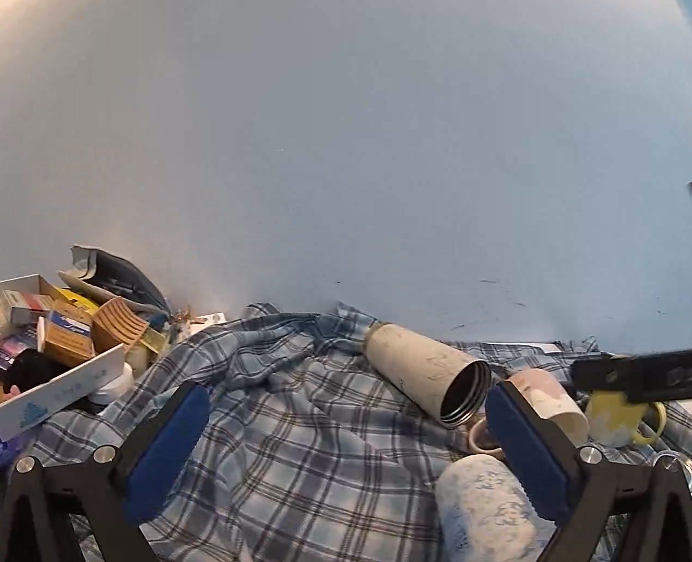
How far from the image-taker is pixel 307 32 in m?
0.43

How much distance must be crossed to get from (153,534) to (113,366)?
189 millimetres

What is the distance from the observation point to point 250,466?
269mm

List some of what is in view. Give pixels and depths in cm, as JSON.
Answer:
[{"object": "plaid cloth", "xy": [295, 452], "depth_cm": 28.9}, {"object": "blue-patterned white paper cup", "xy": [492, 533], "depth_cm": 14.1}, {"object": "cream flask", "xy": [429, 371], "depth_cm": 33.9}]

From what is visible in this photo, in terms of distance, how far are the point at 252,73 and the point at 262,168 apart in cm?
16.7

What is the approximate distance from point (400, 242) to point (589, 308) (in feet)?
1.38

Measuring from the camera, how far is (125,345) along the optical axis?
36.9 cm

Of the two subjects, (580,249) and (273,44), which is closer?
(273,44)

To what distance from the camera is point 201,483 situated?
22.1cm

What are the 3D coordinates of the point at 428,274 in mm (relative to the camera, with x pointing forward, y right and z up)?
(537, 136, 10)

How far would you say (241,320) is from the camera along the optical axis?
1.436 ft

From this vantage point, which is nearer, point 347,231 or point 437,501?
point 437,501

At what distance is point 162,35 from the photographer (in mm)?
424

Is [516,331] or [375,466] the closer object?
[375,466]

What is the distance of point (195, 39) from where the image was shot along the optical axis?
16.97 inches

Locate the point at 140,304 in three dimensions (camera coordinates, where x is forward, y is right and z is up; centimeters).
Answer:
(46.6, -33.4, -3.6)

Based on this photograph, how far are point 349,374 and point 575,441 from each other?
283 mm

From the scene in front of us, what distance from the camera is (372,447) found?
28.8cm
